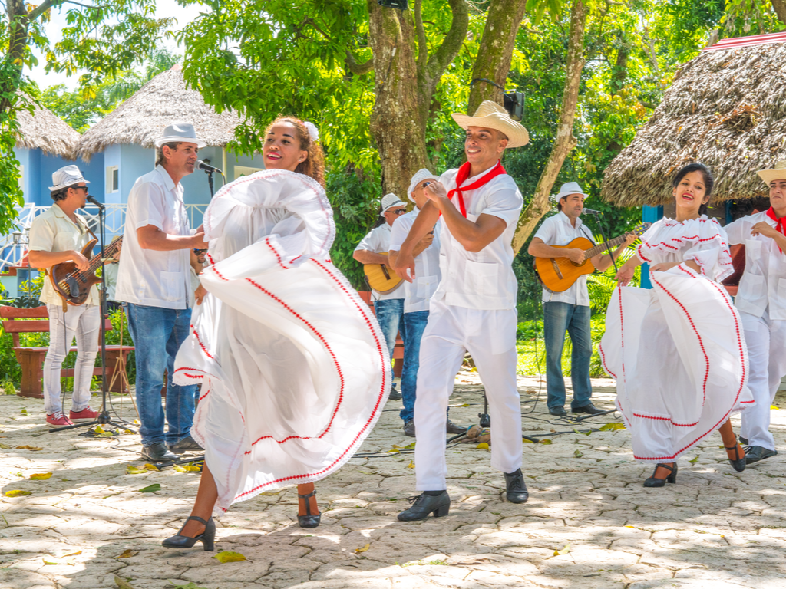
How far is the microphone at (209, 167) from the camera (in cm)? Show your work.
Edge pixels: (197, 161), (221, 173)
Physical size parallel to the image plane ≈ 19.4 cm
Size in the image = √((221 - 197)² + (173 - 161)²) = 27 px
Focal length ≈ 820 px
Distance = focal length × physical size / size in the image = 820 × 19.4 / 27 = 589.2 cm
